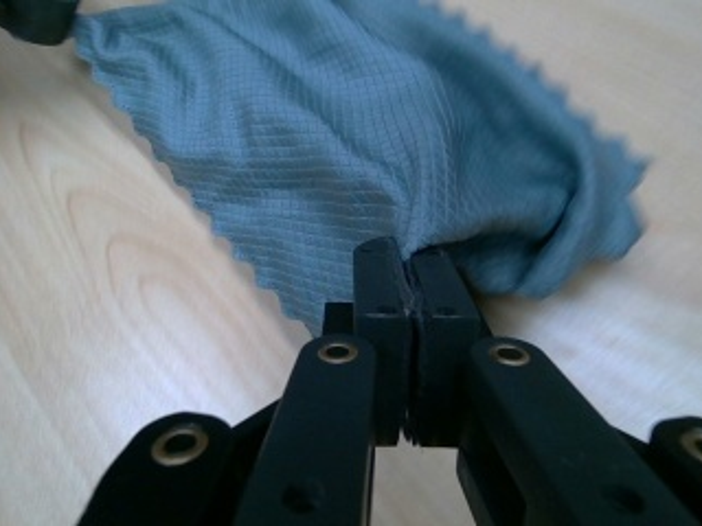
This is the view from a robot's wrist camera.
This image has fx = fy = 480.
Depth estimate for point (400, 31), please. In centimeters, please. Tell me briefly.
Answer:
The camera sees point (400, 31) at a depth of 17.4 cm.
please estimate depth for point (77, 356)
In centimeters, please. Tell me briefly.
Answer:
Point (77, 356) sits 15.1 cm from the camera.
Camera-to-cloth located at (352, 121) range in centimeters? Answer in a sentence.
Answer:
From the viewpoint of this photo, the cloth located at (352, 121) is 14.5 cm away.
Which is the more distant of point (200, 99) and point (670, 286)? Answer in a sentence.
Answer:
Between point (200, 99) and point (670, 286), the greater distance from the camera belongs to point (200, 99).
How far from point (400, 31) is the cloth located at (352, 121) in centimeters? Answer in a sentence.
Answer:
Measured point to point, the cloth located at (352, 121) and point (400, 31) are 5.3 cm apart.
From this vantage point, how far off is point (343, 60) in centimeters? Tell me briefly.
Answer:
Point (343, 60) has a depth from the camera of 16.6 cm.
